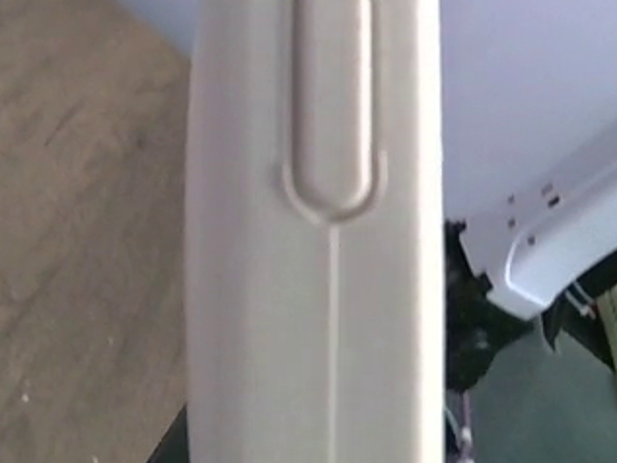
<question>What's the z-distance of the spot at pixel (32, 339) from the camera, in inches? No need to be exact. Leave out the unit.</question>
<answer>17</answer>
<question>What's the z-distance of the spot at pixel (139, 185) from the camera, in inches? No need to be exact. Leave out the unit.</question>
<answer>22</answer>
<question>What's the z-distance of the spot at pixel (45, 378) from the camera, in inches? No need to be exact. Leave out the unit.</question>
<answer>16</answer>
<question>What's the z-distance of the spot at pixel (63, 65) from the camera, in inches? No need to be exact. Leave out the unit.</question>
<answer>23</answer>
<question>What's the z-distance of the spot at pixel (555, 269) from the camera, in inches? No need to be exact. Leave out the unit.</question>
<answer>19</answer>
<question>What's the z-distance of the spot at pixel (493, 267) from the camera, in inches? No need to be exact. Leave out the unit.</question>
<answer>19</answer>
